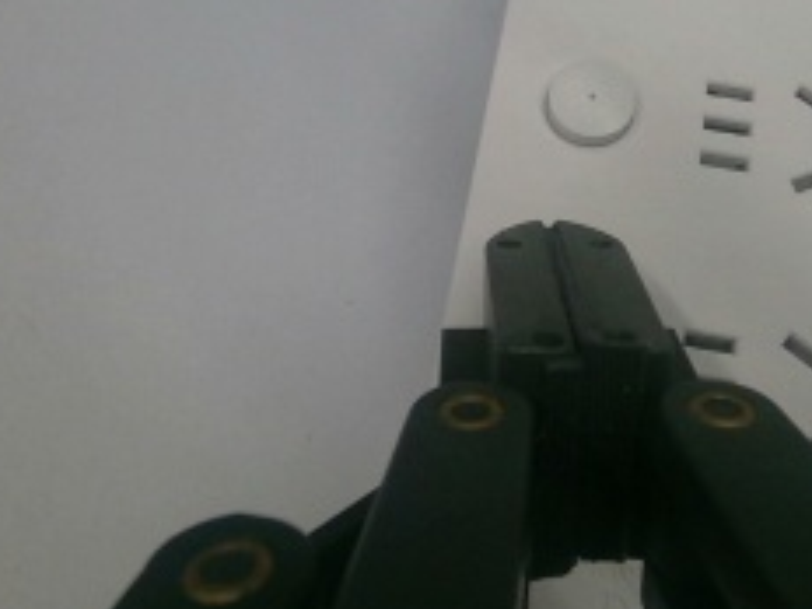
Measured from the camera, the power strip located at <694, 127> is twelve centimetres away.
